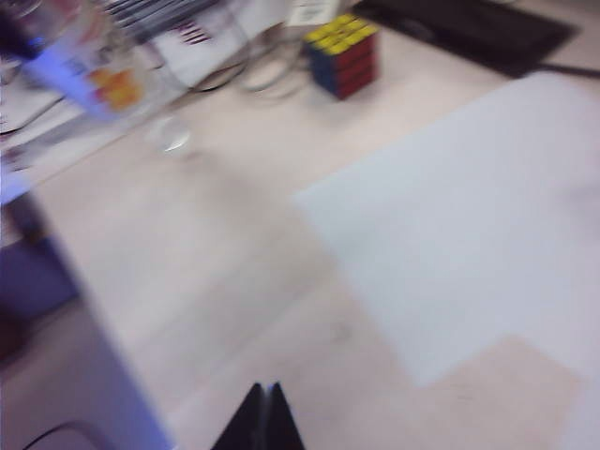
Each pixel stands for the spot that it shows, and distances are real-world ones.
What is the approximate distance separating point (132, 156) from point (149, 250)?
5.71 inches

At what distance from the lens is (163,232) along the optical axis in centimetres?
41.4

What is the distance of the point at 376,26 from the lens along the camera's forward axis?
1.831 ft

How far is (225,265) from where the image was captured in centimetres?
37.8

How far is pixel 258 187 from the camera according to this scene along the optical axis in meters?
0.428

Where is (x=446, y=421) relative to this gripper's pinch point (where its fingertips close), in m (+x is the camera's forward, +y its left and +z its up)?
(0.179, -0.100, -0.090)

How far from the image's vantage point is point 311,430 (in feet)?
0.939

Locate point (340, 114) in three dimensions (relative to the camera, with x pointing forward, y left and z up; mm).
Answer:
(470, -39, 120)

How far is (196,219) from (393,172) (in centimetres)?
19.6

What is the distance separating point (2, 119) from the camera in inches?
21.94

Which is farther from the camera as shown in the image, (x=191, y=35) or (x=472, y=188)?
(x=191, y=35)

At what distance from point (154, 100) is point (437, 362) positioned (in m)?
0.298

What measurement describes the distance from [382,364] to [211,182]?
25.3 cm

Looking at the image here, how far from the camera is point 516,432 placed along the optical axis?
10.41 inches

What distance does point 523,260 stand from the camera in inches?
13.00

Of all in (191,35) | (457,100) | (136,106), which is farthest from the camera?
(191,35)

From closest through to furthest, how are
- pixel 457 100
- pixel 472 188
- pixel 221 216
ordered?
pixel 472 188 < pixel 221 216 < pixel 457 100

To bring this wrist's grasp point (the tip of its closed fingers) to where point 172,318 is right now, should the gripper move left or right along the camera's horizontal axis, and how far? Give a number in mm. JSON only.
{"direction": "left", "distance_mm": 102}

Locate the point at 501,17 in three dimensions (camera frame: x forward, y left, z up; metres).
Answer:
(0.506, -0.231, 0.244)

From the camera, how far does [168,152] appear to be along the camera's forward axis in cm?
48.4

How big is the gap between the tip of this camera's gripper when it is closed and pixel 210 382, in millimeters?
244

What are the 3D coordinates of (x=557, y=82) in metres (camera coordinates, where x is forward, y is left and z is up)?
(0.436, -0.256, 0.143)

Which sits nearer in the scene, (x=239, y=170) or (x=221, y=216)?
(x=221, y=216)

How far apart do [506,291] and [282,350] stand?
17.3cm

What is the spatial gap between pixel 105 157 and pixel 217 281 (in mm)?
242

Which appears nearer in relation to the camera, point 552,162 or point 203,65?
point 552,162

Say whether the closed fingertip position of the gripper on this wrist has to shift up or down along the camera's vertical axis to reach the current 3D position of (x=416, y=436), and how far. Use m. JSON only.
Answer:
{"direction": "down", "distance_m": 0.099}
